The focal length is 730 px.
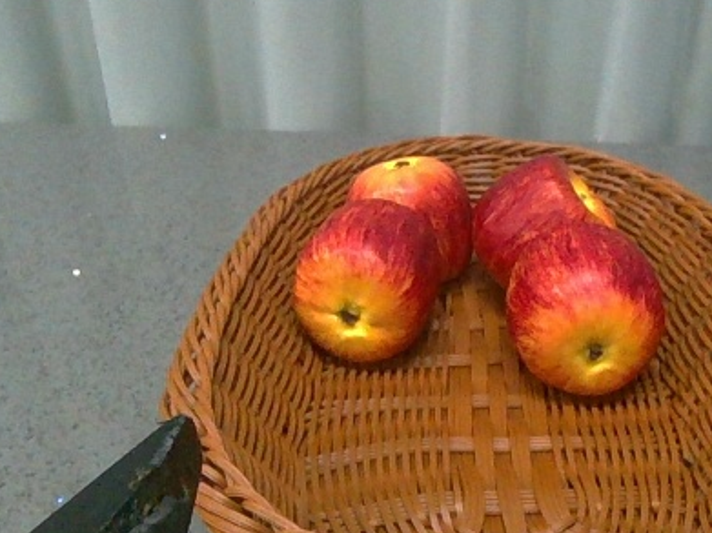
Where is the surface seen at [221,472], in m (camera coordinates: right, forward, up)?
(-0.037, 0.205, -0.057)

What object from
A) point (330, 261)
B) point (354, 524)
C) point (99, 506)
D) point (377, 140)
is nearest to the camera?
point (99, 506)

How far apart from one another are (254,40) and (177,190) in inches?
7.01

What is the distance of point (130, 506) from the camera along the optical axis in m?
0.081

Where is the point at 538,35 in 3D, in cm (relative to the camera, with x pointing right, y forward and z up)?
(15.9, 62.4, 20.2)

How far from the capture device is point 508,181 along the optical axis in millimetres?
356

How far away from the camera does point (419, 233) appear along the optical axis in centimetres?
32.5

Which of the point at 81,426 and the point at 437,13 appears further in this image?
the point at 437,13

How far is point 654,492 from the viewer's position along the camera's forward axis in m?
0.257

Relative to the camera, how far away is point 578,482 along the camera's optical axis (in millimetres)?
263

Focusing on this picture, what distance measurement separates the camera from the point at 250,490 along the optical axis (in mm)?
197

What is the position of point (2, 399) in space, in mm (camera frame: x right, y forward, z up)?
(-160, 345, -60)

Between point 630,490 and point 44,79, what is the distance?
2.128 feet

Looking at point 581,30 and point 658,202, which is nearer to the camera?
point 658,202

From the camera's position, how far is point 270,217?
35.6 cm

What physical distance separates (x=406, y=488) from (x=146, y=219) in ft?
1.018

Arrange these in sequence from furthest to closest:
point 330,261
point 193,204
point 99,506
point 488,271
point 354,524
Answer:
point 193,204 → point 488,271 → point 330,261 → point 354,524 → point 99,506

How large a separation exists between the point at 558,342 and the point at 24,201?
41.4 centimetres

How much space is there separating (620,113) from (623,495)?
1.479 feet

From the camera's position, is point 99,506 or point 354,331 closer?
point 99,506

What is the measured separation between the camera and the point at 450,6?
592 mm

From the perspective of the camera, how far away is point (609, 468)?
10.59 inches

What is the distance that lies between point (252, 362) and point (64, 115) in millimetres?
536
